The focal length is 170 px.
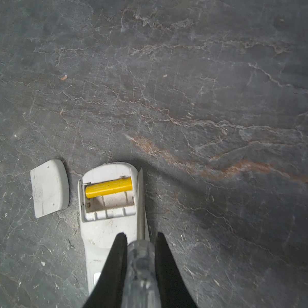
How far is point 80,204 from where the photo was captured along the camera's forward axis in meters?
0.146

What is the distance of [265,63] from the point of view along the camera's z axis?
0.146 m

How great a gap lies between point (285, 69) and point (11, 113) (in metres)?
0.292

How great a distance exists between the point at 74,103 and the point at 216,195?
0.166 m

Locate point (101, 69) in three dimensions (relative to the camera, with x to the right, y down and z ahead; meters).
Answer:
(-0.058, -0.087, 0.182)

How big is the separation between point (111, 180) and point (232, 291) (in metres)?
0.118

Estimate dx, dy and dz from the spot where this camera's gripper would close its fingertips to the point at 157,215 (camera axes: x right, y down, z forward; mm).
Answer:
(10, 1, 54)

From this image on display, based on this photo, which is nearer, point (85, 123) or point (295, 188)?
point (295, 188)

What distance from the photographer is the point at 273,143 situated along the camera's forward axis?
138mm

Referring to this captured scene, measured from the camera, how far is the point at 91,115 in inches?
6.98

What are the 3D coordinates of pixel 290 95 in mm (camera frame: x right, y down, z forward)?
(104, -42, 139)

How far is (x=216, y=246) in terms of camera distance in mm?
137

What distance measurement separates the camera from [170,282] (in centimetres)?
6.0

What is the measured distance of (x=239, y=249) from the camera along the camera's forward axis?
134 millimetres

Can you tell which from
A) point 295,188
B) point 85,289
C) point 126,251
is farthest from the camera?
point 85,289

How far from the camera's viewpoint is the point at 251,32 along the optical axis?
0.152 metres

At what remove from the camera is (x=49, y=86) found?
0.196 meters

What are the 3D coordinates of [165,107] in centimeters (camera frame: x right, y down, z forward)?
(1.0, -4.0, 16.0)

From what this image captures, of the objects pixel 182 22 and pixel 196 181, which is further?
pixel 182 22

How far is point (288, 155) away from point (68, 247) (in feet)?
0.663

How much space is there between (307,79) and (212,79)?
0.220 feet

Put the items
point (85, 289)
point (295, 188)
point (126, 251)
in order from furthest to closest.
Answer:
1. point (85, 289)
2. point (295, 188)
3. point (126, 251)

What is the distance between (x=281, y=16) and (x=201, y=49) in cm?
6.5

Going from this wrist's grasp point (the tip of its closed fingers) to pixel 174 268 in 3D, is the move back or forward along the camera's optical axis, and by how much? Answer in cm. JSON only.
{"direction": "back", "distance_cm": 3.0}

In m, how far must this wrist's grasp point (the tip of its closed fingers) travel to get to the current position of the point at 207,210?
0.068

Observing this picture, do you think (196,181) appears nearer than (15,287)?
Yes

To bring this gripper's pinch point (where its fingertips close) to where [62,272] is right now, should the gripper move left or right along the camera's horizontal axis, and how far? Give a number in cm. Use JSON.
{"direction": "left", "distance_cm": 8.0}
